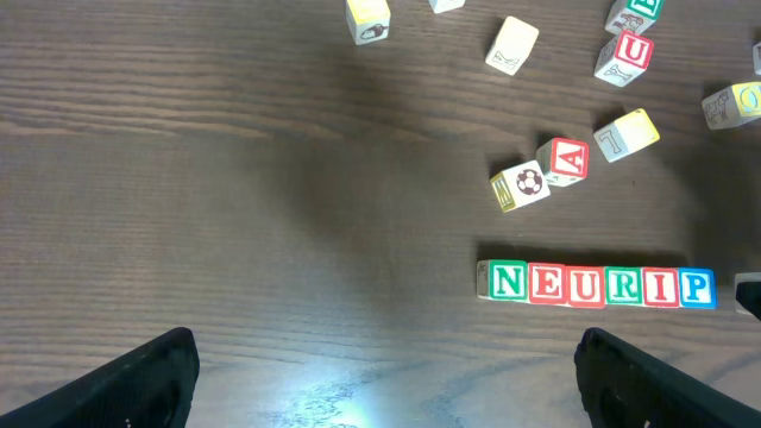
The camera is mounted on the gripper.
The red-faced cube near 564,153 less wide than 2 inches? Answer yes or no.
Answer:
Yes.
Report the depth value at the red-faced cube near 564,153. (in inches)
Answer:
12.0 inches.
